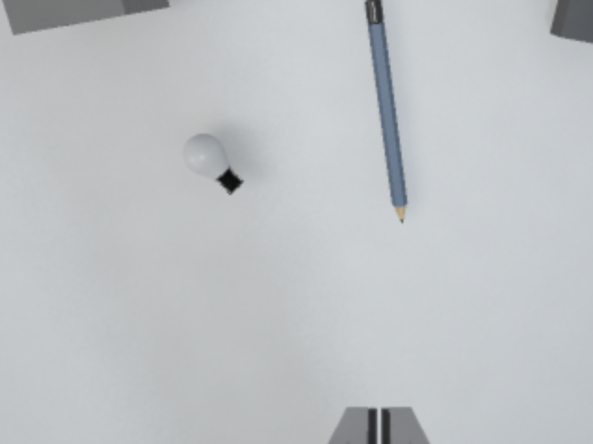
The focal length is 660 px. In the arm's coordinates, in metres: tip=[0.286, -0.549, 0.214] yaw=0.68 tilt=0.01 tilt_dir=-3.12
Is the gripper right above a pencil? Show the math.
Pencil: at (387, 104)
Where the gripper would land: (383, 131)
Error right in the image ≈ 0.002 m
Error up in the image ≈ 0.015 m
Image right, in the arm's axes = (cos(yaw), sin(yaw)) = (cos(0.68), sin(0.68)) = (0.778, 0.629)
Image up, in the arm's axes = (-sin(yaw), cos(yaw)) = (-0.629, 0.778)
Move = error right · image right + error up · image up = 0.002 · (0.778, 0.629) + 0.015 · (-0.629, 0.778) = (-0.008, 0.013) m
New position = tip + move = (0.286, -0.549) + (-0.008, 0.013) = (0.278, -0.536) m
Distance to move = √((-0.008)² + 0.013²) = 0.015 m
Lined up (within 0.02 m)? 0.015 < 0.02, so yes
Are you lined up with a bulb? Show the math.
Bulb: at (210, 160)
Where the gripper would land: (383, 131)
Error right in the image ≈ -0.094 m
Error up in the image ≈ -0.013 m
Image right, in the arm's axes = (cos(yaw), sin(yaw)) = (cos(0.68), sin(0.68)) = (0.778, 0.629)
Image up, in the arm's axes = (-sin(yaw), cos(yaw)) = (-0.629, 0.778)
Move = error right · image right + error up · image up = -0.094 · (0.778, 0.629) + (-0.013) · (-0.629, 0.778) = (-0.065, -0.069) m
New position = tip + move = (0.286, -0.549) + (-0.065, -0.069) = (0.221, -0.618) m
Distance to move = √((-0.065)² + (-0.069)²) = 0.095 m
Lined up (within 0.02 m)? 0.095 ≥ 0.02, so no
